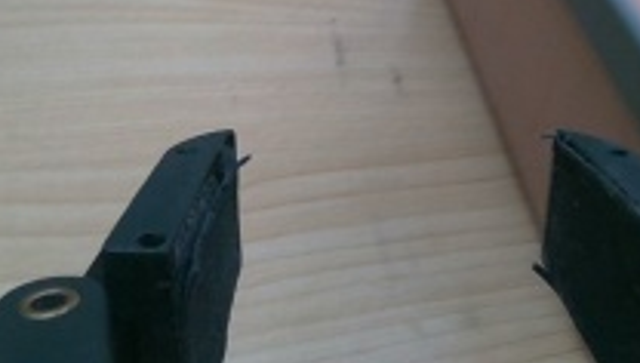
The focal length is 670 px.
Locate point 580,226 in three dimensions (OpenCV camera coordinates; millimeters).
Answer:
(35, 6, 91)

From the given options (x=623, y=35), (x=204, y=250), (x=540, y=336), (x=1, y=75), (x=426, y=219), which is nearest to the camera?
(x=204, y=250)

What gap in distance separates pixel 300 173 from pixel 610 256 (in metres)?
0.148

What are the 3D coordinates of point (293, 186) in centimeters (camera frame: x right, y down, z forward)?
(-0.9, 0.1, 22.2)

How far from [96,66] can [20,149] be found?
45 millimetres

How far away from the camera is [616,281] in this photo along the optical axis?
8.3 centimetres

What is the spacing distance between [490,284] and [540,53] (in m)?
0.071

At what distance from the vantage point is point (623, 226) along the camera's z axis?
0.081 metres

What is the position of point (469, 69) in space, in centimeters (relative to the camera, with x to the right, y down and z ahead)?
(6.0, -4.5, 26.5)

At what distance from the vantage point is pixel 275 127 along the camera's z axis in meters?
0.237

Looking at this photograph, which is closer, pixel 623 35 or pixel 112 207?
pixel 623 35

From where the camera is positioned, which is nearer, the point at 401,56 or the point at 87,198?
the point at 87,198

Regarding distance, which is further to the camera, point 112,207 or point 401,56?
point 401,56

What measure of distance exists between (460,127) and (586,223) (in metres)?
0.158

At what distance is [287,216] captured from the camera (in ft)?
0.702

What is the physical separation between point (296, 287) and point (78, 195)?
0.077m

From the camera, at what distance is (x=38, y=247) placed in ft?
0.661

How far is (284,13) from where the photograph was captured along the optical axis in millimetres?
278

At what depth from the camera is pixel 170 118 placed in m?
0.237

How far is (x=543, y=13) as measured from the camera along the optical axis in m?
0.192

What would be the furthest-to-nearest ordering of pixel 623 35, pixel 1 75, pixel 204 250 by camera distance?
1. pixel 1 75
2. pixel 623 35
3. pixel 204 250

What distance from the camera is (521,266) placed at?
0.685 feet
